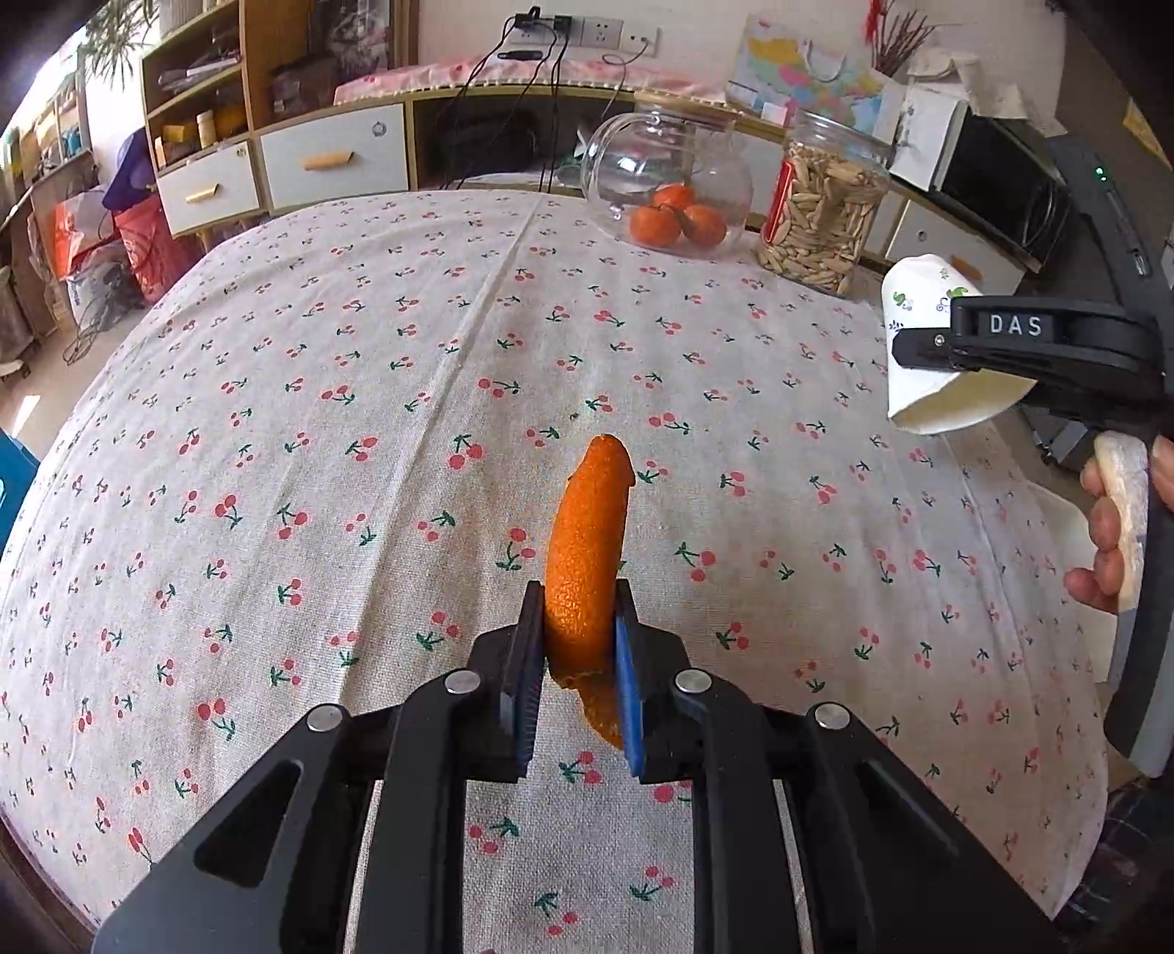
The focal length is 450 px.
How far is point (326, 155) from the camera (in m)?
0.641
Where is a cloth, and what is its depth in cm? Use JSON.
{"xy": [367, 439], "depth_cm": 17.7}
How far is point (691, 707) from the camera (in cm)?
7.0
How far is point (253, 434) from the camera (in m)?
0.174
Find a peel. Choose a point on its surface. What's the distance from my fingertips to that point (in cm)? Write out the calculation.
Where the fingertips would meet: pixel (577, 603), depth ≈ 13.1 cm
Peel: pixel (588, 542), depth ≈ 10.7 cm
Forward = object depth - fingertip depth = 10.7 - 13.1 = -2.4 cm
Right of the fingertips ≈ 0.3 cm
Down from the fingertips ≈ -2.1 cm
Straight-line distance = √(forward² + right² + down²) = √((-2.4)² + 0.3² + (-2.1)²) = 3.2 cm
